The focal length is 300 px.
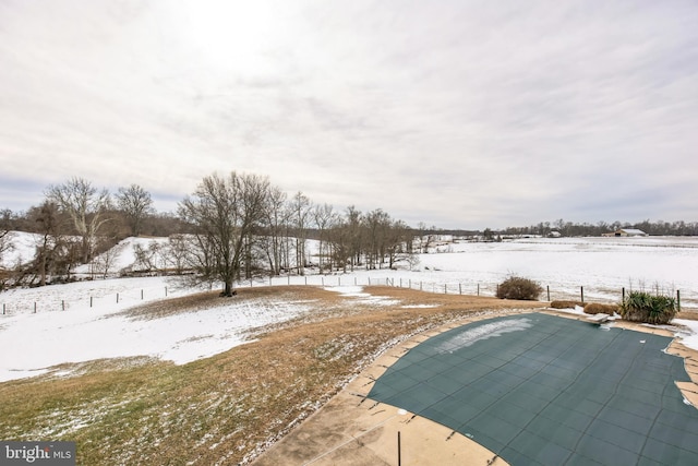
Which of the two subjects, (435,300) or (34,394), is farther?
(435,300)

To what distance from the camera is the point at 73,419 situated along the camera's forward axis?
6309mm

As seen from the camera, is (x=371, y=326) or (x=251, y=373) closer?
(x=251, y=373)

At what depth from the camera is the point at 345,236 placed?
4825 centimetres

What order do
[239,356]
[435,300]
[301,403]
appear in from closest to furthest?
1. [301,403]
2. [239,356]
3. [435,300]

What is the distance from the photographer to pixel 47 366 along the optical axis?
12086 millimetres

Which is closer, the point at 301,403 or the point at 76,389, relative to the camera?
the point at 301,403

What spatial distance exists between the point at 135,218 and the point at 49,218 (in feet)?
93.4

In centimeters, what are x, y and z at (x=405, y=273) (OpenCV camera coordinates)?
(790, 567, 4206)

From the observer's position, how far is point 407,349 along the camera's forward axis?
8.56m

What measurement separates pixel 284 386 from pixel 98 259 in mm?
43554

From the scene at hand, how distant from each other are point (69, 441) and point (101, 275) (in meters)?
39.2

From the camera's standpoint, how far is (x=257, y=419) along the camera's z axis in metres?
5.76

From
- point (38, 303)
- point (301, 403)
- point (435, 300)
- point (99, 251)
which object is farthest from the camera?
point (99, 251)

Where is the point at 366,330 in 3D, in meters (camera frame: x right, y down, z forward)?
(0.65, 3.48, 10.73)

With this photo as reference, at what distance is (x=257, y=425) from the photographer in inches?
219

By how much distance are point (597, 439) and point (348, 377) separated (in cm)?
471

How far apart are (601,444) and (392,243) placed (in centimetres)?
4658

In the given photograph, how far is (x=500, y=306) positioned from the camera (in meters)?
14.4

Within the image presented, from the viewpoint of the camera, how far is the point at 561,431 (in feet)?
16.0

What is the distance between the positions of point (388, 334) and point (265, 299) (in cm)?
1399

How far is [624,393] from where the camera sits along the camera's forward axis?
5859 millimetres

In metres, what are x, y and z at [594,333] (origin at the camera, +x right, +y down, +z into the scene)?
(7.51, 3.06, 9.14)
